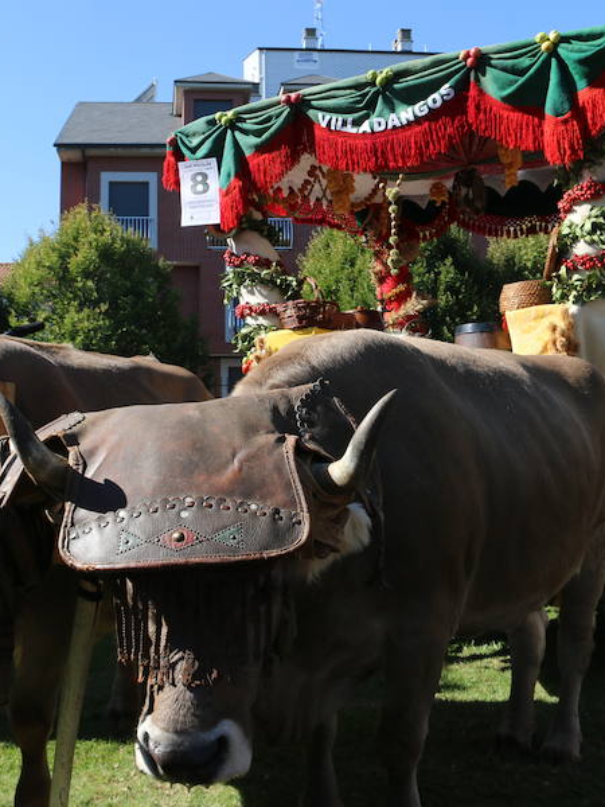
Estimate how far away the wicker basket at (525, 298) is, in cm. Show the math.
Edge pixels: (498, 301), (550, 288)
True size ≈ 34.4 cm
Size in pixels = √((550 - 498)² + (301 - 288)²) = 54 px
Focal length ≈ 950 px
Distance from the camera = focal length · true size / size in pixels = 950 · 34.4 / 54 = 605.2 cm
